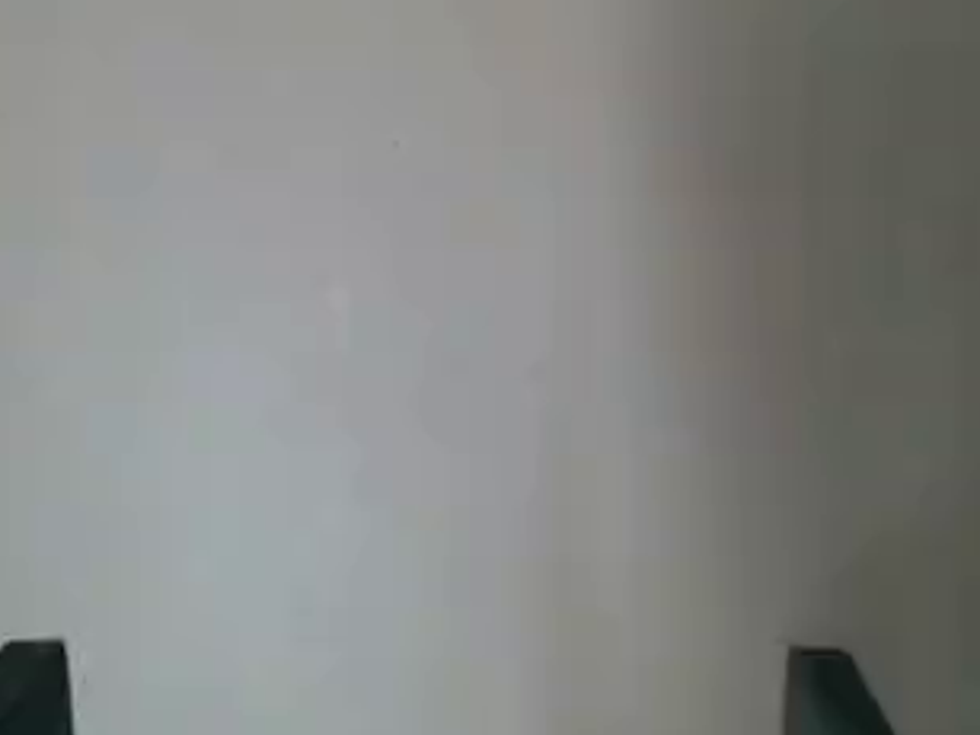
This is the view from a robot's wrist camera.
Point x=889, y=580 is 0.0 cm above the tabletop.
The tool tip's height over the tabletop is 44.5 cm.
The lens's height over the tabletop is 59.5 cm.
